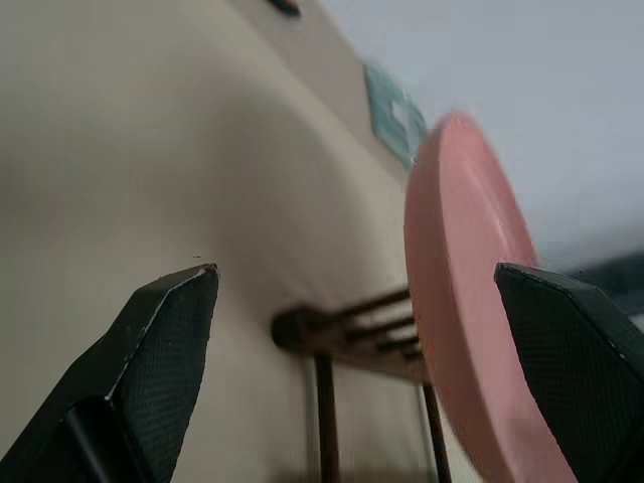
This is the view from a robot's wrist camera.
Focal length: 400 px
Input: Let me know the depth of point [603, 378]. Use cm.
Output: Approximately 6.3 centimeters.
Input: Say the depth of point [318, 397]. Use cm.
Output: Approximately 22.7 centimeters.
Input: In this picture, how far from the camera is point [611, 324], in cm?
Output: Approximately 6.5 centimeters.
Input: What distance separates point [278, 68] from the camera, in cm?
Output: Approximately 35.5 centimeters.
